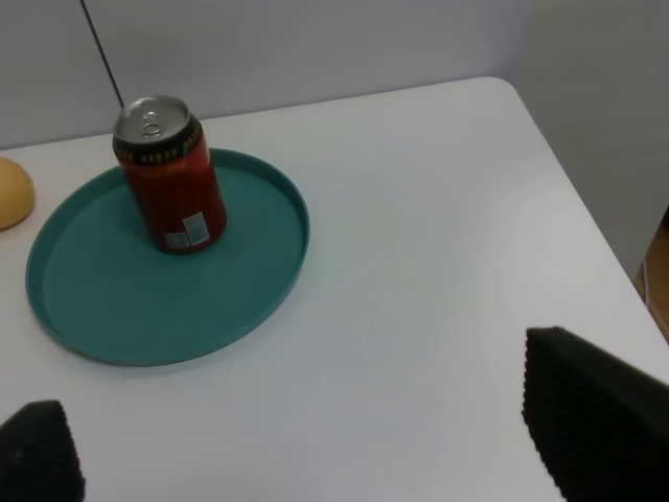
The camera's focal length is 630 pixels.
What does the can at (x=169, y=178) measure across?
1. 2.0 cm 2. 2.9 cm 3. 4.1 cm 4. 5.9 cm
4.
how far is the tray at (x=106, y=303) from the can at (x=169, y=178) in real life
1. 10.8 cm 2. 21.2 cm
1.
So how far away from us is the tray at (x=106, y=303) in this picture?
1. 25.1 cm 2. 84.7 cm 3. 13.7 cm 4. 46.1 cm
4.
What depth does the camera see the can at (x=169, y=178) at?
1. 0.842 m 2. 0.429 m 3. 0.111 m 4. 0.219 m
2.
